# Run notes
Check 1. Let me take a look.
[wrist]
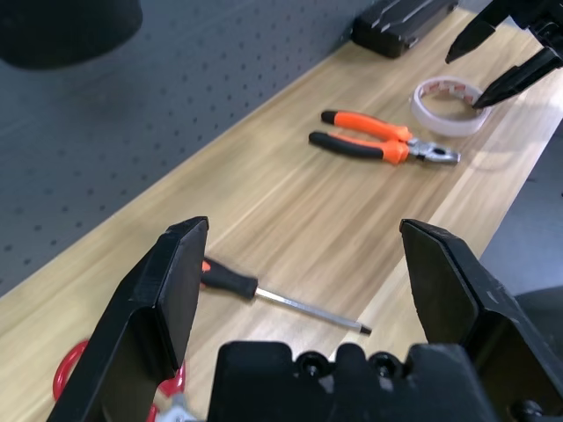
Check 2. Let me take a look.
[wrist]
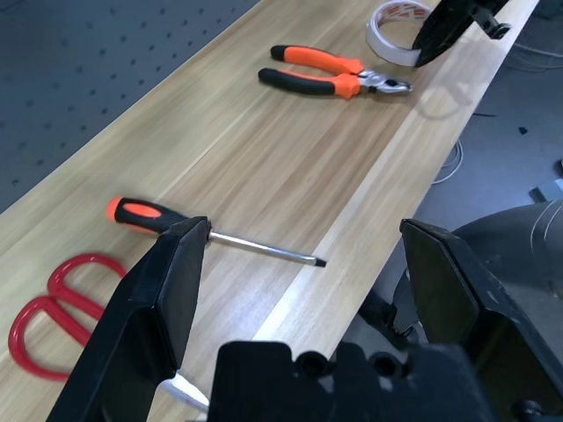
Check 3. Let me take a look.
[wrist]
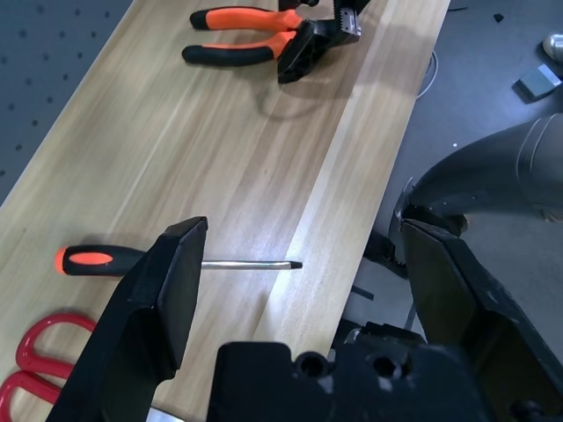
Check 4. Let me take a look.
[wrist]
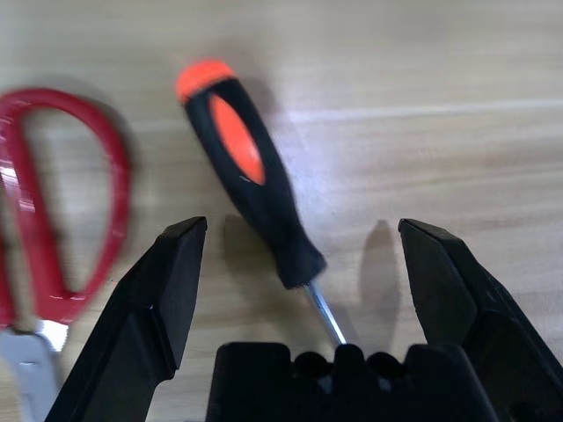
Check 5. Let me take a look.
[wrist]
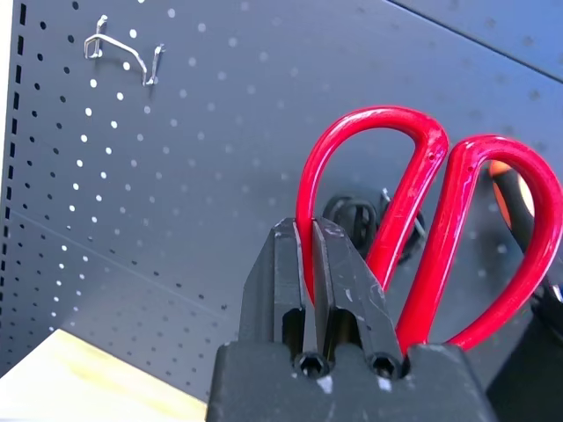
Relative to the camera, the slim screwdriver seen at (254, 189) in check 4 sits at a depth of 11.6 cm.
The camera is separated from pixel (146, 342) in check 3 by 8.4 cm.
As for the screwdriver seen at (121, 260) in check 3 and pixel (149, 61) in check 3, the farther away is pixel (149, 61) in check 3.
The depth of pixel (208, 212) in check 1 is 33.1 cm.
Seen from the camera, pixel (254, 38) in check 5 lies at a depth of 23.5 cm.
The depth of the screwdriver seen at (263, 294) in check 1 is 28.0 cm.
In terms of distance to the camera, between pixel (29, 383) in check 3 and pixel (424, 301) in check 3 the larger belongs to pixel (29, 383) in check 3.
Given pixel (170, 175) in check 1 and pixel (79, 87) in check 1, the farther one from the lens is pixel (170, 175) in check 1.
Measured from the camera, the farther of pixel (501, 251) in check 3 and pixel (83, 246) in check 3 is pixel (501, 251) in check 3.
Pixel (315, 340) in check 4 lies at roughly 13.6 cm from the camera.
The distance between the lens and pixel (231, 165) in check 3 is 28.1 cm.
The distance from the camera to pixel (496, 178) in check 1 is 35.1 cm.
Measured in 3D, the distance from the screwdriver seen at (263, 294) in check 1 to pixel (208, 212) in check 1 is 10.0 cm.
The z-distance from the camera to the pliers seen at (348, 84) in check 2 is 34.2 cm.
